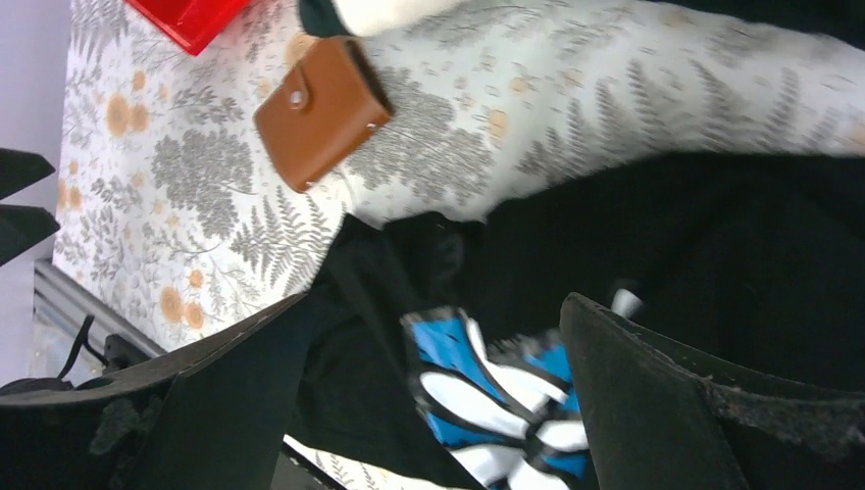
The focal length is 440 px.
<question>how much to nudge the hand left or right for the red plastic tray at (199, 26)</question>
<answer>19.5 centimetres left</answer>
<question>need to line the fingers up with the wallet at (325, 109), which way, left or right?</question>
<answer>left</answer>
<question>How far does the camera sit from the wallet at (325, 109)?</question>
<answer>32.0 centimetres</answer>
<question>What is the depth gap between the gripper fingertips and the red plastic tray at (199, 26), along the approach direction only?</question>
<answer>28.9 centimetres</answer>
